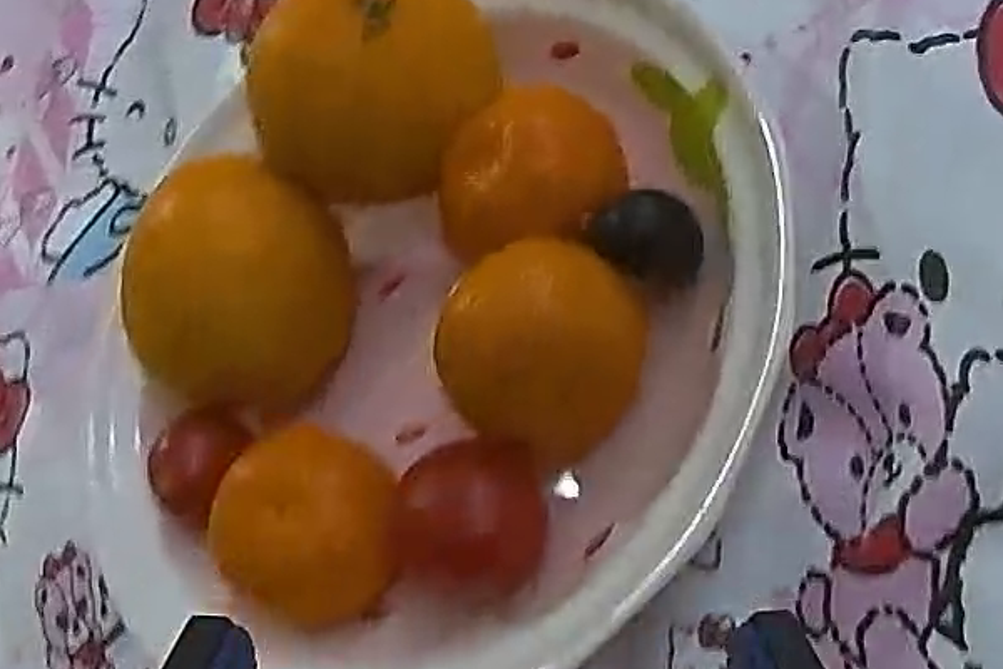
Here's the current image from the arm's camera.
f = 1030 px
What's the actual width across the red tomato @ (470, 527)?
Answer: 1.2 in.
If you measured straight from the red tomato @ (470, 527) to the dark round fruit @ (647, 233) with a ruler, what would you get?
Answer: 2.7 in.
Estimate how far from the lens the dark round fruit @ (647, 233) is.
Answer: 8.1 in.
